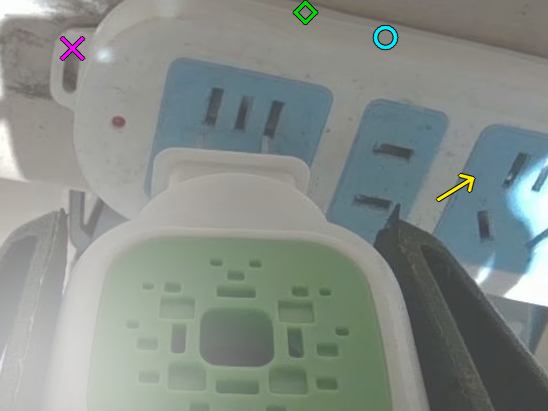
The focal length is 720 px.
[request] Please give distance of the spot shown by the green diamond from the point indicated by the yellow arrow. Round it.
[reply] 5 cm
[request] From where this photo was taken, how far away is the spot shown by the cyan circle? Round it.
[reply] Estimated at 17 cm.
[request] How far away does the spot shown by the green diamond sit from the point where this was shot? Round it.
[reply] 17 cm from the camera.
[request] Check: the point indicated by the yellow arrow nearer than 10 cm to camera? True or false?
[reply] False.
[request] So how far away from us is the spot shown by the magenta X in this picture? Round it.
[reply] Close to 18 cm.
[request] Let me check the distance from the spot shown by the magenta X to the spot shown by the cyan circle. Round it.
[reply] 7 cm or so.
